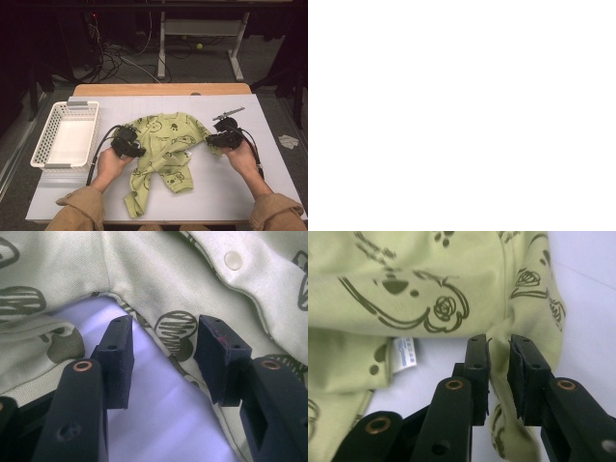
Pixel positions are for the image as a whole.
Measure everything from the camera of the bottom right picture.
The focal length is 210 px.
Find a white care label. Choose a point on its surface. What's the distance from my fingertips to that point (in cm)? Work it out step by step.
Where the fingertips would meet: pixel (498, 358), depth ≈ 11.2 cm
White care label: pixel (404, 354), depth ≈ 15.9 cm
Ahead = object depth - fingertip depth = 15.9 - 11.2 = 4.7 cm
Right of the fingertips ≈ -6.7 cm
Down from the fingertips ≈ 0.0 cm
Distance = √(ahead² + right² + down²) = √(4.7² + (-6.7)² + 0.0²) = 8.2 cm
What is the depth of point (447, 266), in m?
0.176
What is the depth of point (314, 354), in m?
0.138
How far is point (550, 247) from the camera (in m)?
0.184
